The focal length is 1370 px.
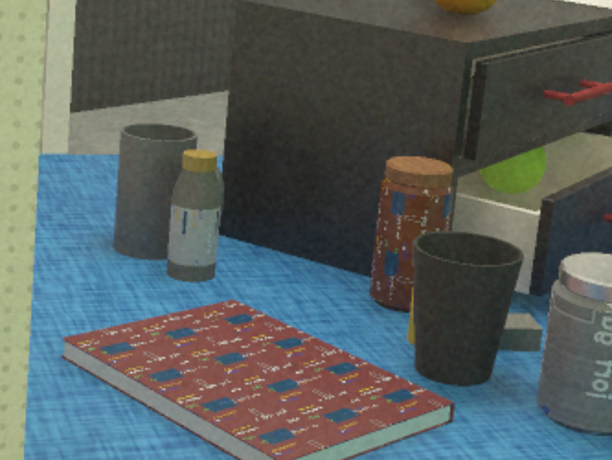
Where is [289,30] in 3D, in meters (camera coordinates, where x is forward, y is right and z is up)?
(1.298, -0.016, 0.189)

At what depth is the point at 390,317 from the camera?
3.952 feet

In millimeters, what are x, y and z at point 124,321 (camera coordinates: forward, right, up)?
(1142, -148, -74)

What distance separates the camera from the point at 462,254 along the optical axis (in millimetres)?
1112

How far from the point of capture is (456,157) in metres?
1.24

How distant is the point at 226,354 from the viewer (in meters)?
1.05

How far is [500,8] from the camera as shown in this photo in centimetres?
147.5

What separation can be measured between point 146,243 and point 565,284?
0.45m

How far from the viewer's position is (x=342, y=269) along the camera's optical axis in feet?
4.33

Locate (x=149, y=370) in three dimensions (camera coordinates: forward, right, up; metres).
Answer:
(1.010, -0.112, -0.101)

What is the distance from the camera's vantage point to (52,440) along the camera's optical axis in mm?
926

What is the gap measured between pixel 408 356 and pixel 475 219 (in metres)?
0.19

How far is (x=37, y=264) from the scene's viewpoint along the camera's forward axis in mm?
1258

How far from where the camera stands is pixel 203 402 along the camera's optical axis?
965 mm
